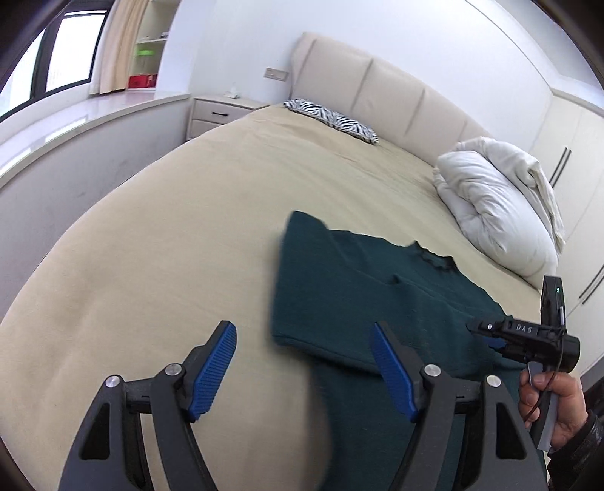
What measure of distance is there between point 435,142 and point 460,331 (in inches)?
68.87

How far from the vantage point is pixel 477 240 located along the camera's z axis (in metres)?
0.593

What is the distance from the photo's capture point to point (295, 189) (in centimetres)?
39.0

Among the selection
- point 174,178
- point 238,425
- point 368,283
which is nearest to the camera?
point 238,425

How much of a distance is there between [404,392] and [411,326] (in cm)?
19.3

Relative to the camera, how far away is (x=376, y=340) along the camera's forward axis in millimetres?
101

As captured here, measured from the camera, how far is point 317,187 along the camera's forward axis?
1.405ft

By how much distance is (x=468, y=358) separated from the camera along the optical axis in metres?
0.227

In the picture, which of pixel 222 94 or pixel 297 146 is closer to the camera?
pixel 297 146

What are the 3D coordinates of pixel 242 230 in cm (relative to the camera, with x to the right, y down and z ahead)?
(-7.1, -3.7, 26.6)

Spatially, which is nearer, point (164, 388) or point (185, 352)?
point (164, 388)

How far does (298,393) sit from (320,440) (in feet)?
0.139

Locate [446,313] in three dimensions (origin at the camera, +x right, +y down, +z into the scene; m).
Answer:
(0.198, 0.071, 0.269)

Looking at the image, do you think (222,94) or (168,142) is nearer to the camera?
(168,142)

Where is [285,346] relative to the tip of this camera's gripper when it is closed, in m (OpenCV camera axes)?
(-0.013, 0.035, 0.052)

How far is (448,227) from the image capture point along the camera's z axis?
60.1 cm

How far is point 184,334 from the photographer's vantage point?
0.517ft

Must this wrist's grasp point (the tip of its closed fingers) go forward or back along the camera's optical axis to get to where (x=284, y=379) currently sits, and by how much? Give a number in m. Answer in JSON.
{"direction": "forward", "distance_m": 0.032}

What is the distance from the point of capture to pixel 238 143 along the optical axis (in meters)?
0.479

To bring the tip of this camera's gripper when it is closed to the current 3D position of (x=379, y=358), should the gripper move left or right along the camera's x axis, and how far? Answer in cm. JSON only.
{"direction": "right", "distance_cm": 3.6}

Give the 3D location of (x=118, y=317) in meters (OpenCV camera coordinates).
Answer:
(-0.150, 0.045, 0.141)

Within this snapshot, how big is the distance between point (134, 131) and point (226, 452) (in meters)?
1.442

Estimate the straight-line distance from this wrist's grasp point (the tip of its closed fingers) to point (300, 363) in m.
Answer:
0.067

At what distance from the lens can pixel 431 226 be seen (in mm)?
533

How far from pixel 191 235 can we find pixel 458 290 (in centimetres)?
43.0

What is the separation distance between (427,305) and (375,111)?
1.640 metres

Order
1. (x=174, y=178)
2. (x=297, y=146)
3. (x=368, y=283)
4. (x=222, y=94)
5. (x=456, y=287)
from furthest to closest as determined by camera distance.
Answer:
(x=222, y=94) → (x=297, y=146) → (x=456, y=287) → (x=174, y=178) → (x=368, y=283)
